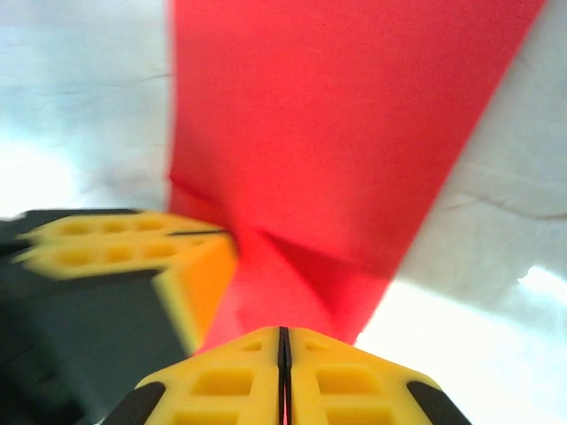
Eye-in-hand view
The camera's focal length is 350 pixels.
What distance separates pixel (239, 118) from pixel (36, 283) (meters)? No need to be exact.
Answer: Just about 0.07 meters.
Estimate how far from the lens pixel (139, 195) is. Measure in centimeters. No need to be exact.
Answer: Approximately 16 centimeters.
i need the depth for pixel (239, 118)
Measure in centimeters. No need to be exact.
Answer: Roughly 11 centimeters from the viewpoint.
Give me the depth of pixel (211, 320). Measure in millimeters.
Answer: I'd estimate 122 millimeters.
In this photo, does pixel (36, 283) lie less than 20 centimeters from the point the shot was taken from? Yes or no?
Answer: yes
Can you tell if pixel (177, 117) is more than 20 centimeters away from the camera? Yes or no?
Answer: no
